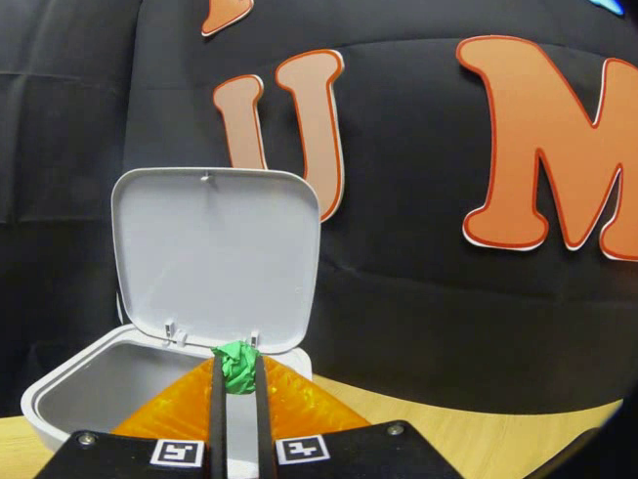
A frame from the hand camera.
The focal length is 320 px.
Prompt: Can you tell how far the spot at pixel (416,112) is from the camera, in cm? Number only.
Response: 38.3

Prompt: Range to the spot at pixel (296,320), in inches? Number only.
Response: 11.5

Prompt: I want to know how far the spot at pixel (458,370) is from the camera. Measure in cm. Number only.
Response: 44.2

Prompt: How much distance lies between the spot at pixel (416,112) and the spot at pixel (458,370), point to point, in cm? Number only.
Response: 44.3

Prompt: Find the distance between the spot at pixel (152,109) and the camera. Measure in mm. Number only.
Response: 604

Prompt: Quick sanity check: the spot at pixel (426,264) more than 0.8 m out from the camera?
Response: no

